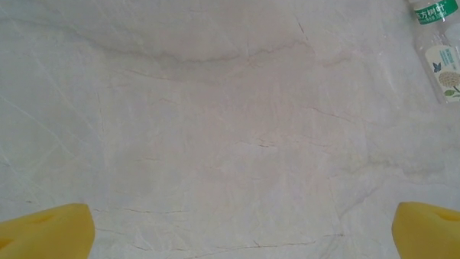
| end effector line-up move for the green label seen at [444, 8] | right by 227 millimeters / up by 24 millimeters |
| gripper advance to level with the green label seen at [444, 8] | 275 millimeters |
